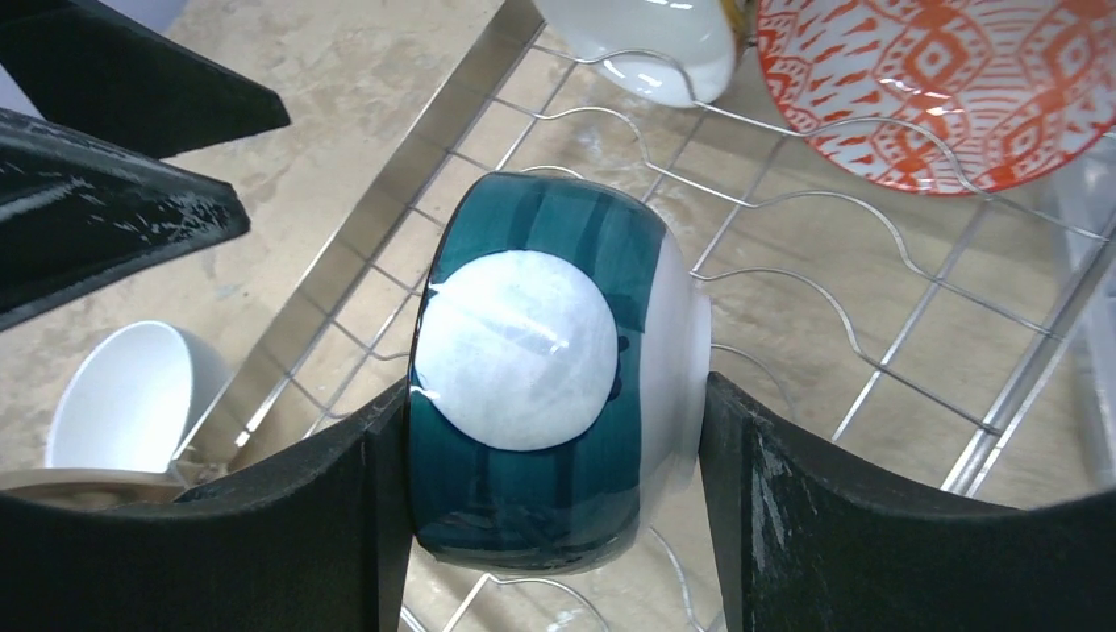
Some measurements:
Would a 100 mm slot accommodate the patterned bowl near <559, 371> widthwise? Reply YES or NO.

YES

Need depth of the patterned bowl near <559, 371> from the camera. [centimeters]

11.5 cm

